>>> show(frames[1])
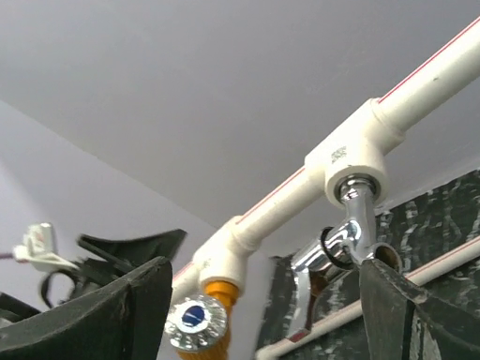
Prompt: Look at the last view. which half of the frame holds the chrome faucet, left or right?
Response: right

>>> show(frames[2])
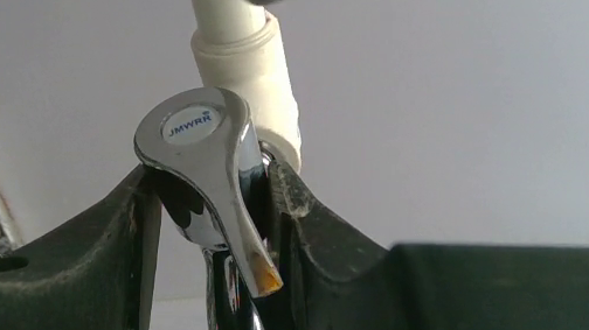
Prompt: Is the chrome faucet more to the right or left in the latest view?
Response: left

